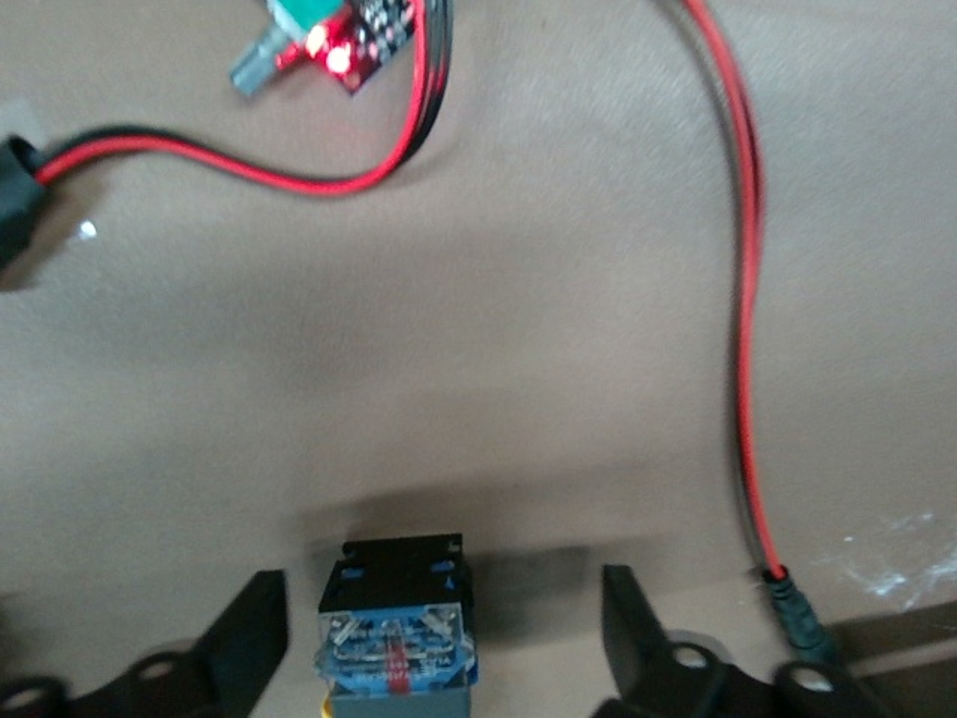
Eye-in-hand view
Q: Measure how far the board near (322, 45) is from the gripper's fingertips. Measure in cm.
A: 14
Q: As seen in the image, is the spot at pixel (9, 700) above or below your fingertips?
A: below
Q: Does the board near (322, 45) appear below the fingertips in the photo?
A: no
